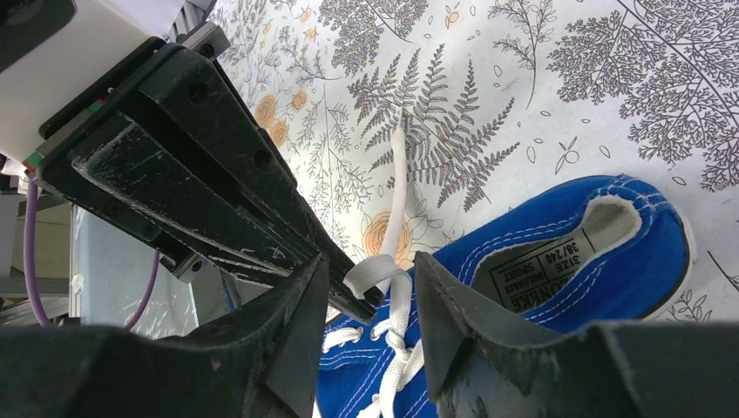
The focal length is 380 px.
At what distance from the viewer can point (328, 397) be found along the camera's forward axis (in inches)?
8.40

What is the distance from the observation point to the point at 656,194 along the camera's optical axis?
0.366 feet

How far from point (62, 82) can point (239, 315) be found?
0.10 m

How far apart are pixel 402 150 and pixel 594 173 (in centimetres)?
12.1

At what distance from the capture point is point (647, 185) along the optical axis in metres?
0.12

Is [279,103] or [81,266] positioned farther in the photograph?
[81,266]

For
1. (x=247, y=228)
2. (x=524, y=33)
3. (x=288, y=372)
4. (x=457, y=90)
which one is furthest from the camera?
(x=457, y=90)

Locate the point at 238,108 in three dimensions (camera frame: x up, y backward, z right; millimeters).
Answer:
(37, -134, -48)

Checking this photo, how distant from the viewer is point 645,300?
13.3 cm

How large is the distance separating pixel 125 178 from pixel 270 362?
8.7 cm

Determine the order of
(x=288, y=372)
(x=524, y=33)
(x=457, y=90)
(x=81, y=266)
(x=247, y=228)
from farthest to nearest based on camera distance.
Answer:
(x=81, y=266) → (x=457, y=90) → (x=524, y=33) → (x=247, y=228) → (x=288, y=372)

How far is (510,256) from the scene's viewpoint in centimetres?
18.9

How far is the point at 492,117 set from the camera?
22.6 centimetres

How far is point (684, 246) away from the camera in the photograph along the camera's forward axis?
0.440 feet

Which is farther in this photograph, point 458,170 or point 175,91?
point 458,170

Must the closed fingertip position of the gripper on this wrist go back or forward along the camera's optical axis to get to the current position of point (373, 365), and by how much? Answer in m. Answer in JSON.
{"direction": "forward", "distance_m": 0.034}

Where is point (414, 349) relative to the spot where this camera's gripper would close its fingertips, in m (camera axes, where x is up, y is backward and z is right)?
(-0.042, -0.016, 0.019)

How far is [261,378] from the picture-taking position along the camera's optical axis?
0.196ft

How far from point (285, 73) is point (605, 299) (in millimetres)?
348

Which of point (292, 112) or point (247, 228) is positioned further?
point (292, 112)

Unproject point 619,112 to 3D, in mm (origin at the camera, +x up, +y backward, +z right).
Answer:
(49, -184, 121)

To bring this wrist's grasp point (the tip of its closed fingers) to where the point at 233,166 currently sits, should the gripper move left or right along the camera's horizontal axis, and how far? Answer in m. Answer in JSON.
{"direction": "left", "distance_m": 0.050}

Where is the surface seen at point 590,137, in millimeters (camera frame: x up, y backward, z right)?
(39, -190, 111)

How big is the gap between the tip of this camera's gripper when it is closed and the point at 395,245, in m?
0.10

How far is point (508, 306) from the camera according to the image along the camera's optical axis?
187 millimetres

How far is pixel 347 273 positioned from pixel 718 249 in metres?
0.15

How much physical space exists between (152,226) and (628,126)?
0.22 meters
